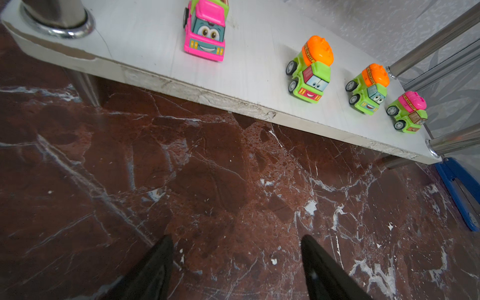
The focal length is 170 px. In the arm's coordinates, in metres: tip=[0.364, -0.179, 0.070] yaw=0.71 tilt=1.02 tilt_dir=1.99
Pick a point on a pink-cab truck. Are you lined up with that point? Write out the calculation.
Pink-cab truck: at (205, 14)
Going straight down, the gripper lands at: (207, 247)
Offset right in the image: about -0.039 m
Offset up in the image: about 0.125 m
Image right, in the arm's axes = (cos(yaw), sin(yaw)) = (cos(0.71), sin(0.71)) = (0.758, 0.652)
Image up, in the arm's axes = (-sin(yaw), cos(yaw)) = (-0.652, 0.758)
Move = offset right * image right + offset up * image up = -0.039 * (0.758, 0.652) + 0.125 * (-0.652, 0.758) = (-0.111, 0.069) m
Goal = tip + move = (0.364, -0.179) + (-0.111, 0.069) = (0.253, -0.110) m
Distance to move = sqrt((-0.111)^2 + 0.069^2) = 0.131 m
Lined up (within 0.02 m)? 0.131 >= 0.02, so no
